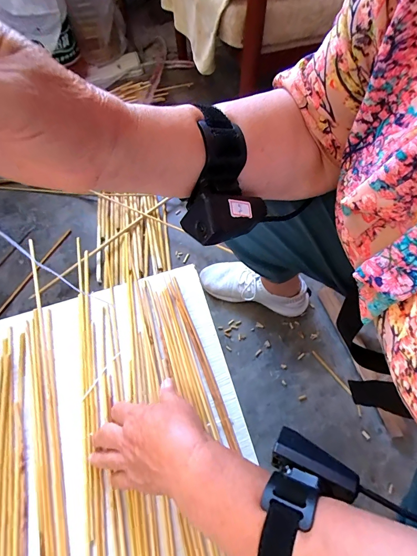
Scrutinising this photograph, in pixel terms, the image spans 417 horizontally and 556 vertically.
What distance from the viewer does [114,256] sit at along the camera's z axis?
817 millimetres

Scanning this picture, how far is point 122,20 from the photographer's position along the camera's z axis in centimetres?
124.5

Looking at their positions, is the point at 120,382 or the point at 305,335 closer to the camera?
the point at 120,382

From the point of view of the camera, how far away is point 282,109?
250mm

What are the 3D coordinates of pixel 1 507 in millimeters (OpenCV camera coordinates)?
(-220, 242, 364)

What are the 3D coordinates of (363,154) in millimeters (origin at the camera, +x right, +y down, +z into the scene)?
(123, -98, 234)

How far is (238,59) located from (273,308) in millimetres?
949

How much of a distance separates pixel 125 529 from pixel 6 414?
0.624ft

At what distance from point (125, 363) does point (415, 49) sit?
41.5 centimetres

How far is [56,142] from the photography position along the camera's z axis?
0.142m

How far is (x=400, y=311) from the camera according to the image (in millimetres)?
209

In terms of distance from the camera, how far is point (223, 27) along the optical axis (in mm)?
657

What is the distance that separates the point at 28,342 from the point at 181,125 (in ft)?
1.232

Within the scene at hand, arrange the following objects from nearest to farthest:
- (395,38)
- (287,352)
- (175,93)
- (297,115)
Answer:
1. (395,38)
2. (297,115)
3. (287,352)
4. (175,93)

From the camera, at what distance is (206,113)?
0.217m

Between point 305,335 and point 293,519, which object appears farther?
point 305,335

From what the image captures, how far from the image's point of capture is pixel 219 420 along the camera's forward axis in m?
0.389

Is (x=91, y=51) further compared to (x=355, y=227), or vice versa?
(x=91, y=51)

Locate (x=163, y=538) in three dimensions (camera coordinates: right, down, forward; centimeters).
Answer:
(-4.5, 26.9, 35.2)

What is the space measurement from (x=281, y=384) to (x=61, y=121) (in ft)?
2.219

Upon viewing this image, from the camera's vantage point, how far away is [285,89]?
10.26 inches

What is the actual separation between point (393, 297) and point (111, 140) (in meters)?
0.199

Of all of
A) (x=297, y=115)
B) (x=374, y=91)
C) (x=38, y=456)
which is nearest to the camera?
(x=374, y=91)
